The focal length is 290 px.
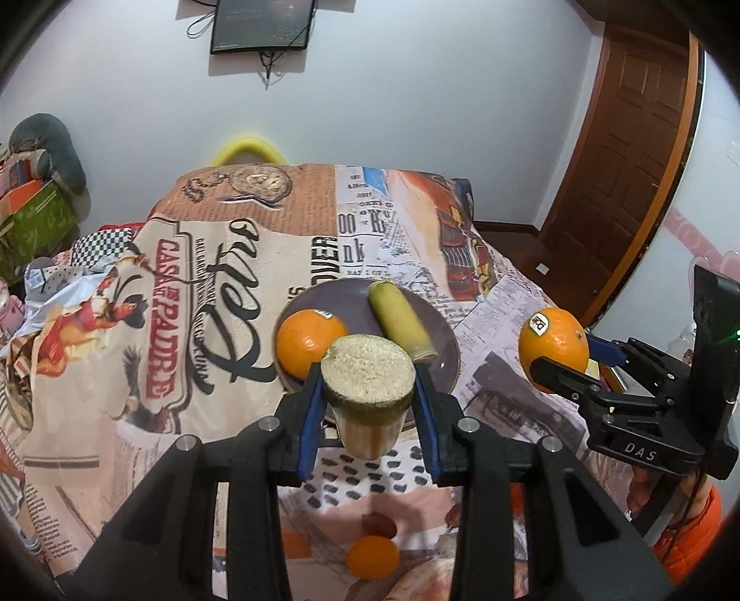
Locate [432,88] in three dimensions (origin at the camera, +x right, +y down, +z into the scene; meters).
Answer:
(0.304, -1.031, 1.096)

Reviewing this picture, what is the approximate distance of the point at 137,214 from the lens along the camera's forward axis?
1012 mm

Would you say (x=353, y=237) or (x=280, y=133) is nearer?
(x=353, y=237)

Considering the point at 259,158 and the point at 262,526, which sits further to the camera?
the point at 259,158

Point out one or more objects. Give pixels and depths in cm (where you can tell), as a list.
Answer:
- printed newspaper-style cloth (185, 296): 30.5 cm
- wooden door (620, 162)
- dark purple plate (442, 342)

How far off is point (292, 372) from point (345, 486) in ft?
0.35

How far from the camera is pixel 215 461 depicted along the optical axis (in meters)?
0.06

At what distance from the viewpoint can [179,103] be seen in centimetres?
77.7

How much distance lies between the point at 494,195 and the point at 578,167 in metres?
0.75

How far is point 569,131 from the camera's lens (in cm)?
144.5

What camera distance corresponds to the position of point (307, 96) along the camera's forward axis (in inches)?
38.79

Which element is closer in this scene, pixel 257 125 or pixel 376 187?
pixel 376 187

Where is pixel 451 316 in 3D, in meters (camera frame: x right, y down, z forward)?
(0.104, 0.025, 0.357)

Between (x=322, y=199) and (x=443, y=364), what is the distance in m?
0.39

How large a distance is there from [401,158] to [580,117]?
1.47 meters

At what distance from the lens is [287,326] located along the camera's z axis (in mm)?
238

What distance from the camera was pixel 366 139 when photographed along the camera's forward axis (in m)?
1.22

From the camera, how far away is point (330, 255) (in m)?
0.42
